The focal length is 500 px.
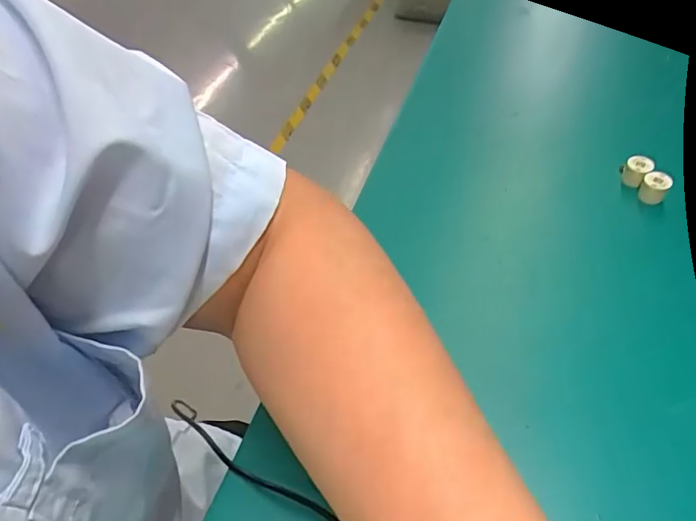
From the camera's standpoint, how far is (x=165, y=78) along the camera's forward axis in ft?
0.657

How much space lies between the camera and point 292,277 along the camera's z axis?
0.217 meters

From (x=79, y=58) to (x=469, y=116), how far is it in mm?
827

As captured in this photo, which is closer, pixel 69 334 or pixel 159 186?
pixel 159 186

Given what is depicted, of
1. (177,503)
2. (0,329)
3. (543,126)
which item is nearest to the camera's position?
(0,329)

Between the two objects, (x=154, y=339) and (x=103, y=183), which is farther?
(x=154, y=339)

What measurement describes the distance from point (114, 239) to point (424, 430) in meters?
0.131

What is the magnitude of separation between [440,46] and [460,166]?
400 mm

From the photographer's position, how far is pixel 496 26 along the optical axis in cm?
69.5

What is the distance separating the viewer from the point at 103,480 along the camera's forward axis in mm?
193

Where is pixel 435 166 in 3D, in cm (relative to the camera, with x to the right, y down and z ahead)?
(18.5, -19.7, 104.2)

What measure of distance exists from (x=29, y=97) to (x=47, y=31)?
2.7 centimetres

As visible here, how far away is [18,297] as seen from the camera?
6.78 inches

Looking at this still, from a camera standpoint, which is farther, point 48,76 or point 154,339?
point 154,339

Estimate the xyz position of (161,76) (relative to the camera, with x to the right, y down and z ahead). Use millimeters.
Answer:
(-75, -75, 201)

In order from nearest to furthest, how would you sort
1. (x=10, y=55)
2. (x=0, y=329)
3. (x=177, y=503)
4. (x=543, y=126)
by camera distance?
(x=10, y=55), (x=0, y=329), (x=177, y=503), (x=543, y=126)

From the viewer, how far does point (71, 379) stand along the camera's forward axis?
0.697ft

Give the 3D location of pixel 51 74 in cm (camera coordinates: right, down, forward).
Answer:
(-9.7, -6.1, 16.1)

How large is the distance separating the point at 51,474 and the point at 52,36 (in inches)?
5.79

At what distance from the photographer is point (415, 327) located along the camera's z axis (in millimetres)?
206

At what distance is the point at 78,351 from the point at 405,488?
143 millimetres

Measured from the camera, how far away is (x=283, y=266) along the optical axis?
21.9 cm

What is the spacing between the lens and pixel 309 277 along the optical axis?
21.5 cm
